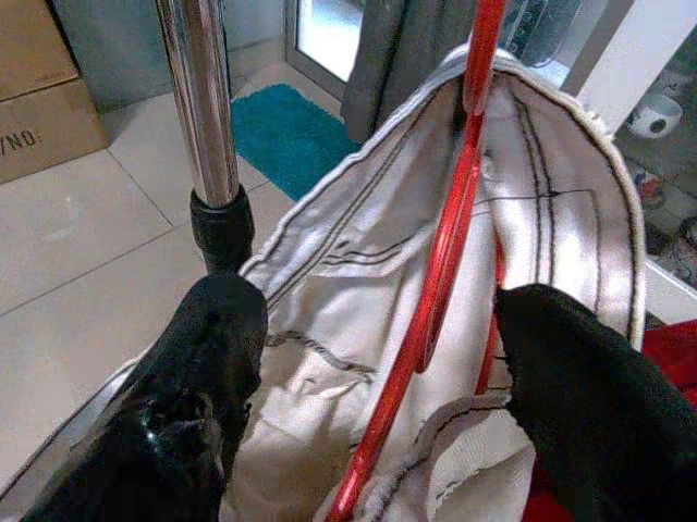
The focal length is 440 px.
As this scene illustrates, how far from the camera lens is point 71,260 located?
92.8 centimetres

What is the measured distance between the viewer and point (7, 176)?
1014 millimetres

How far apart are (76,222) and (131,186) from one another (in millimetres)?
143

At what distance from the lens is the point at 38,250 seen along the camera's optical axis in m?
0.930

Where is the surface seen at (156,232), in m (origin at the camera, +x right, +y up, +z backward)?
(-0.433, 0.055, -0.983)

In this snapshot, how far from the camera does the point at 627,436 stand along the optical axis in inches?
2.49

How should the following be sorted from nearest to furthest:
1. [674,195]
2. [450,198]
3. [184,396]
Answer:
1. [184,396]
2. [450,198]
3. [674,195]

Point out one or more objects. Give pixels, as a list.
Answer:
- red hanger (457, 219)

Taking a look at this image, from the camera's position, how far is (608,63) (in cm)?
46.9

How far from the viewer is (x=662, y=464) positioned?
0.058m

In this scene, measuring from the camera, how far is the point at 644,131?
21.36 inches

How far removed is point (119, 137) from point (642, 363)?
1276 millimetres

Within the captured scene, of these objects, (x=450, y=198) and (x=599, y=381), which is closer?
(x=599, y=381)

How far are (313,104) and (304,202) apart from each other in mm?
1213

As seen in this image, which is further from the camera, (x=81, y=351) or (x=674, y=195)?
(x=81, y=351)

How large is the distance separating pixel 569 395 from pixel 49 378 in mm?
975

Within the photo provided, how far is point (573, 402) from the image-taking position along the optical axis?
0.074 m

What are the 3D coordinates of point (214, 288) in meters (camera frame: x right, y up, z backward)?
(-0.027, -0.006, -0.086)
